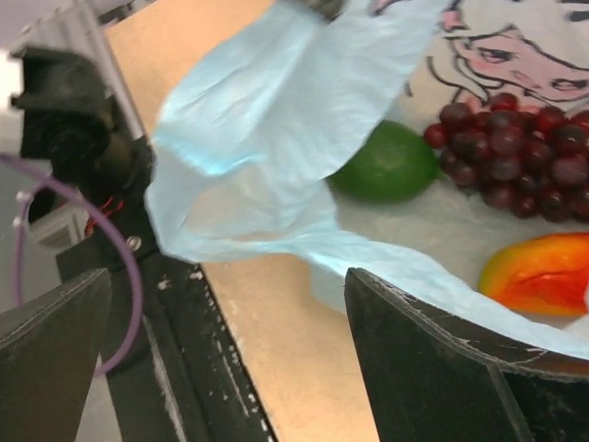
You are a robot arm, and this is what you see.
For alignment with the grapes, the direction of travel is right.
The distance between the camera and the green round fruit at (387, 162) comes out to 33.8 centimeters.
From the hand's current position, the red-orange fruit at (545, 275) is to the right.
Relative to my fingers, the green round fruit at (387, 162) is on my right.
In the gripper's forward direction, the gap from the tips to the red-orange fruit at (545, 275) measures 8.3 centimeters.
